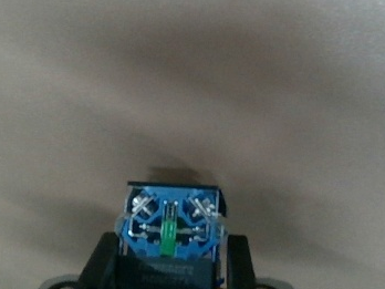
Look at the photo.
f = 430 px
What is the distance between the button located at (168, 244) and the point at (230, 20), measured point to point? Roughly is fine.
80 millimeters.
How far from the camera would you say the button located at (168, 244) is? Roughly is fine.
148 millimeters.
What's the camera's distance to the point at (219, 194)? Roughly is fine.
153 millimeters.
Is the point at (238, 59) less than 98 millimeters from the camera? True or false?
False.
